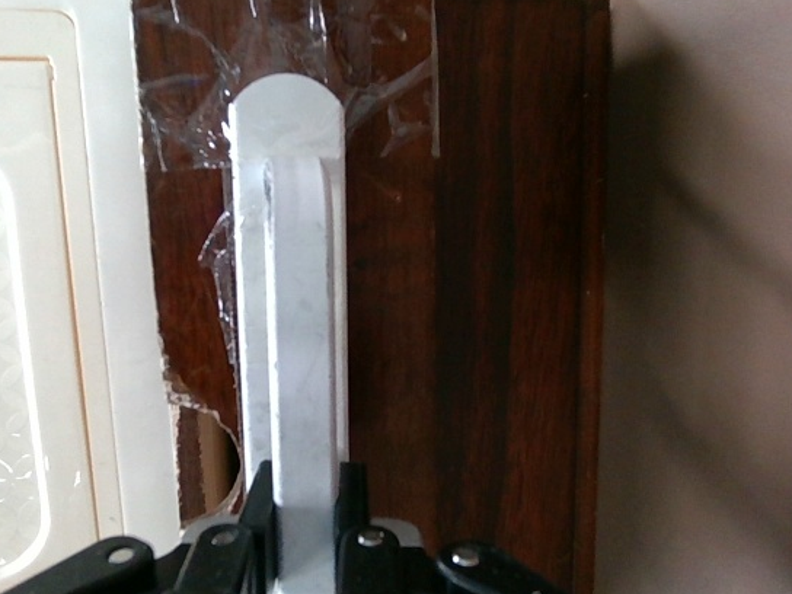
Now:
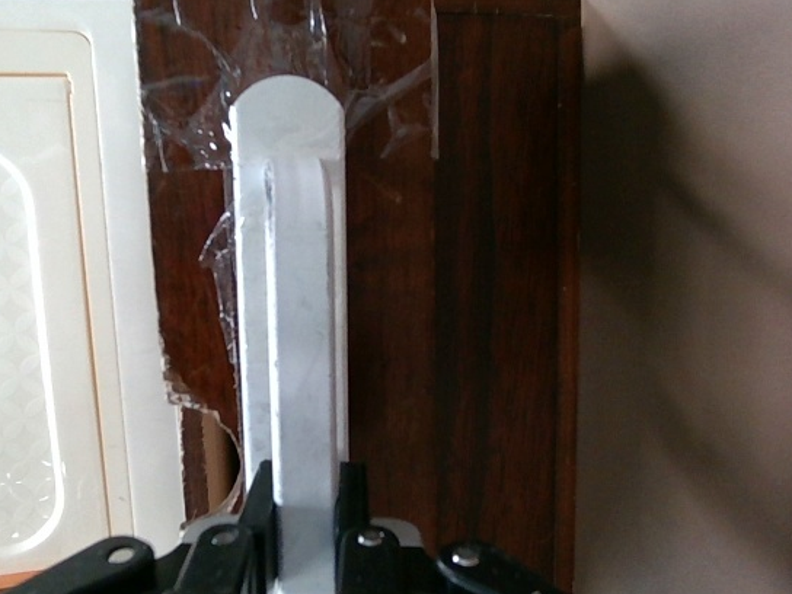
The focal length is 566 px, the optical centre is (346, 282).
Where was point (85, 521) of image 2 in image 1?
[73, 542]
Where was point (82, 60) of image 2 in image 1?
[65, 43]
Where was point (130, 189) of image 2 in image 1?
[119, 186]
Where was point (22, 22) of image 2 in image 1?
out of view
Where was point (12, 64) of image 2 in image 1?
out of view
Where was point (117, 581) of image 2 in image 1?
on the gripper
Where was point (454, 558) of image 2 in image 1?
on the gripper
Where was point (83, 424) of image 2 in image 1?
[70, 439]
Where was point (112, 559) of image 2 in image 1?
on the gripper
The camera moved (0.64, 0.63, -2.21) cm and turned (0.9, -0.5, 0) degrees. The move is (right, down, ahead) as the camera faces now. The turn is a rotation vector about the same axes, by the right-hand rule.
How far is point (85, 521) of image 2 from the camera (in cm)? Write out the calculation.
Same point in image 1: (73, 542)
Lens distortion: small
Without the rotation = (73, 542) rotated by (-0.9, 0.5, 0) degrees = (77, 552)
Parallax in y = 552 - 521 = 31 px
Pixels from centre = 552 - 282 = 270 px
Depth = (focal length * move down - pixels from centre * move ahead) / parallax = (566 * 0.63 - 270 * (-2.21)) / 31 = (356.58 - (-596.7)) / 31 = 953.28 / 31 = 30.8 cm
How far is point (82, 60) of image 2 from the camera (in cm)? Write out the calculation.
Same point in image 1: (65, 43)
Lens distortion: small
Without the rotation = (65, 43) rotated by (-0.9, 0.5, 0) degrees = (73, 54)
Parallax in x = 73 - 82 = -9 px, too small to triangulate
Depth by eye: about 26.7 cm
